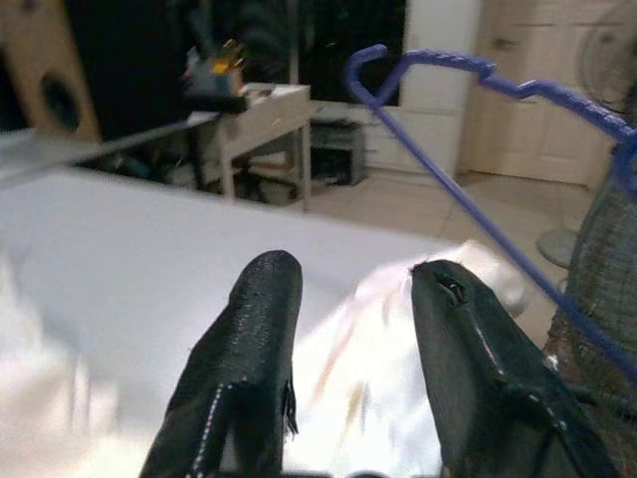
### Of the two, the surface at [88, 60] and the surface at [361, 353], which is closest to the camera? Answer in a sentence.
That's the surface at [361, 353].

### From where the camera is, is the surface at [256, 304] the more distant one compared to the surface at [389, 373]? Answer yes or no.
No.

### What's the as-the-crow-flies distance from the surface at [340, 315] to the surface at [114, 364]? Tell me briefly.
Close to 18.2 centimetres.

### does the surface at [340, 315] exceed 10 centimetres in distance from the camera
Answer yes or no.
Yes.

